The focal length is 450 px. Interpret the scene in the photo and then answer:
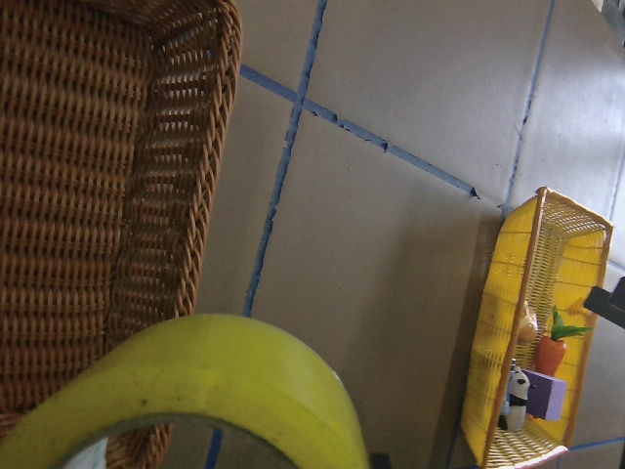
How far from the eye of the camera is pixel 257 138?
1.325 feet

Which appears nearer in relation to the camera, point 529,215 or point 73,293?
point 73,293

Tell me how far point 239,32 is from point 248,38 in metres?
0.087

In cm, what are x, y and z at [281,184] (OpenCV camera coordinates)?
(-2.9, -5.0, 42.7)

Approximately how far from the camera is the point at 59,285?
314 millimetres

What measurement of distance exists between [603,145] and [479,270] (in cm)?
44.1

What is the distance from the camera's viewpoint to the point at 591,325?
0.769 metres

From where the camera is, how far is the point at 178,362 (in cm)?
12.0

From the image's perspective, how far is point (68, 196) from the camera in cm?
31.1

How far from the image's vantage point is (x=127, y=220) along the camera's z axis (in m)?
0.333

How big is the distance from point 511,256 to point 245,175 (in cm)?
41.8

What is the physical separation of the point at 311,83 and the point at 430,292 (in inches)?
12.21

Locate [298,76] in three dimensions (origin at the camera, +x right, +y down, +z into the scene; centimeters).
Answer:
(-1.4, -14.9, 42.2)

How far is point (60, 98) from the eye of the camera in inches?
11.73

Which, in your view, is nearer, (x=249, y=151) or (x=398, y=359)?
(x=249, y=151)

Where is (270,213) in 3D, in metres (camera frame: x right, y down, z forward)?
(-0.039, -0.022, 0.423)

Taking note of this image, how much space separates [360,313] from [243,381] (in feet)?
1.334

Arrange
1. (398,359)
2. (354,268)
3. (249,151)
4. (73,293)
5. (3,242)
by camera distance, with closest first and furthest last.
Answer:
1. (3,242)
2. (73,293)
3. (249,151)
4. (354,268)
5. (398,359)

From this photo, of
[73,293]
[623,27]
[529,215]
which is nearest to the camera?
[73,293]

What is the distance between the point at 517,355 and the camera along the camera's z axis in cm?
74.1

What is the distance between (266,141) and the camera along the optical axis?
410 mm

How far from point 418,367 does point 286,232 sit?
0.944 ft

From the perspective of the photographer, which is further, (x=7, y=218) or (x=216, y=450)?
(x=216, y=450)
